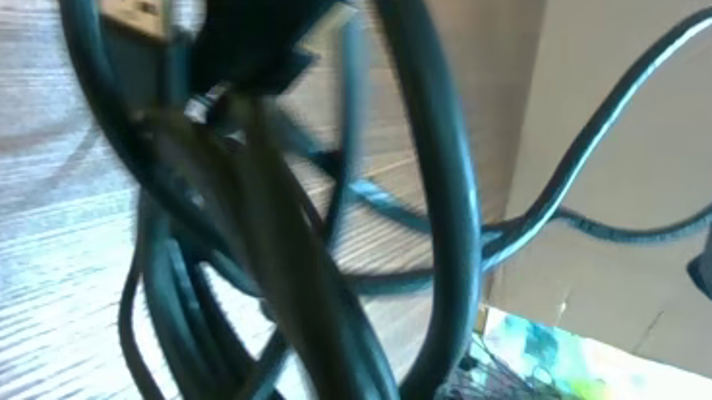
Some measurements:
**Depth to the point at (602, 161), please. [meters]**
0.796 m

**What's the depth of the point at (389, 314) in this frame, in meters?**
0.652 m

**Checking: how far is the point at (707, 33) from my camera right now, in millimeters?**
695 mm

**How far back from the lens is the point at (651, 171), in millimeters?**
767 mm

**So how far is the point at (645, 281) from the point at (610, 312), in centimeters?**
6.6 cm

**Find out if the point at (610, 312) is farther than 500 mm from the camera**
yes

